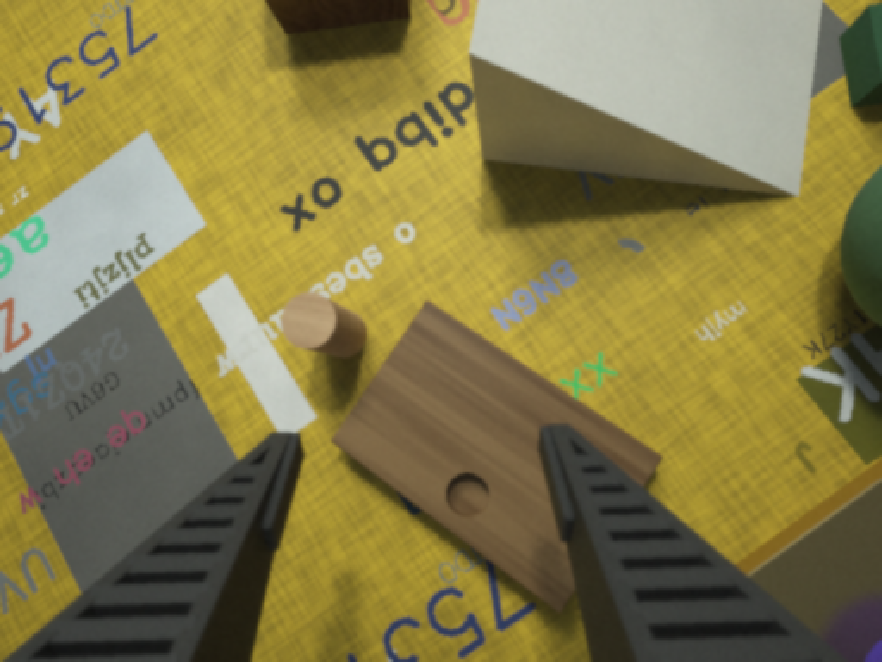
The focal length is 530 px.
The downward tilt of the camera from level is 80 deg.
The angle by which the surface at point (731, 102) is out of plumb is 60 deg.
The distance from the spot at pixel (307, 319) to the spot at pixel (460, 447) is 64 mm.
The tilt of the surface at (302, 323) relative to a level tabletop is 0 deg.
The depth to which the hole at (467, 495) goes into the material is 6 mm.
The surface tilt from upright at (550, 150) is 0 deg.
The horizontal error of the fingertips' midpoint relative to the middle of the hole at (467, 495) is 23 mm.
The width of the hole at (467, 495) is 14 mm.
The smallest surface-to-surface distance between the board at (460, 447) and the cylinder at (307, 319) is 13 mm.
